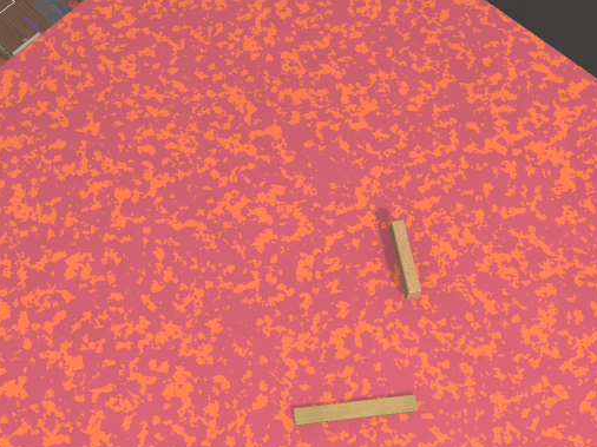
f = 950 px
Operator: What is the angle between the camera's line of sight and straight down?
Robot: 25 deg
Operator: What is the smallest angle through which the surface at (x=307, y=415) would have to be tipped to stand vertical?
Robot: 90 deg
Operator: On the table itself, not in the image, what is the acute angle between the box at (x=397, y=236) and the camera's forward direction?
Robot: 13 deg
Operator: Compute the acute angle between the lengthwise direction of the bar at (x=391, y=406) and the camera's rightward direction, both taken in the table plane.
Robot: 7 deg
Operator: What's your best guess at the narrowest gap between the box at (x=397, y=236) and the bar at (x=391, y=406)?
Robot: 8 centimetres
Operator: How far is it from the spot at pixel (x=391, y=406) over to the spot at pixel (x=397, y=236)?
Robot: 13 centimetres
